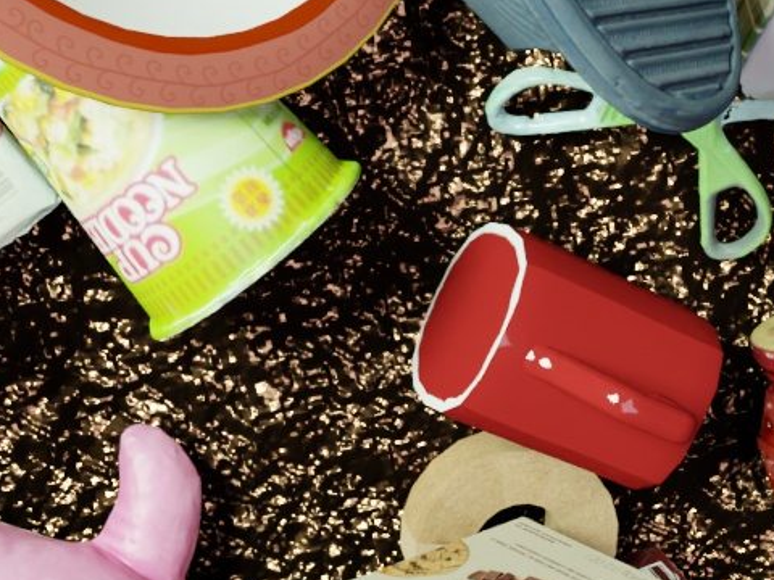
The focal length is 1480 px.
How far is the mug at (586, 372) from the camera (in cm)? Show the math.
Edge pixels: (432, 302), (702, 423)
Actual span ≈ 11.9 cm
Span in pixels = √((702 - 432)² + (423 - 302)²) = 296 px
Depth = focal length × actual span / span in pixels = 1480 × 11.9 / 296 = 59.5 cm
